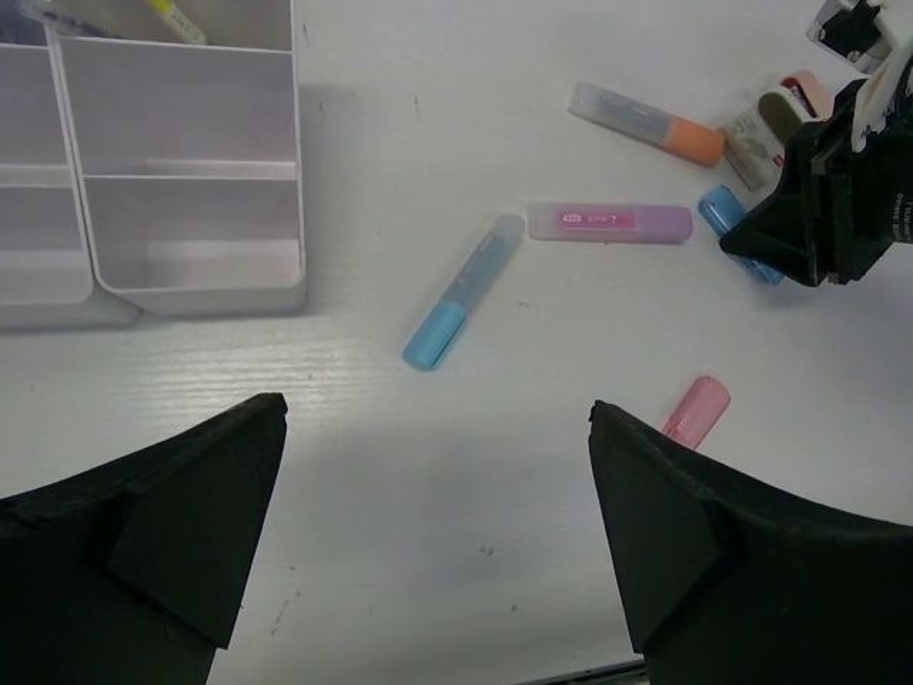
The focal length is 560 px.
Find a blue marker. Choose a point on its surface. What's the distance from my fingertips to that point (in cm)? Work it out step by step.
Where the fingertips would meet: pixel (433, 410), depth ≈ 14.9 cm
Blue marker: pixel (432, 341), depth ≈ 34.4 cm
Ahead = object depth - fingertip depth = 34.4 - 14.9 = 19.5 cm
Right of the fingertips ≈ -0.8 cm
Down from the fingertips ≈ -2.0 cm
Distance = √(ahead² + right² + down²) = √(19.5² + (-0.8)² + (-2.0)²) = 19.6 cm
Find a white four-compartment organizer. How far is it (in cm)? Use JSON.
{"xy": [150, 156], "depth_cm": 32.8}
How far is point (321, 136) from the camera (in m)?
0.363
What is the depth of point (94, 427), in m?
0.316
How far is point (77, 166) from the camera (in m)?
0.240
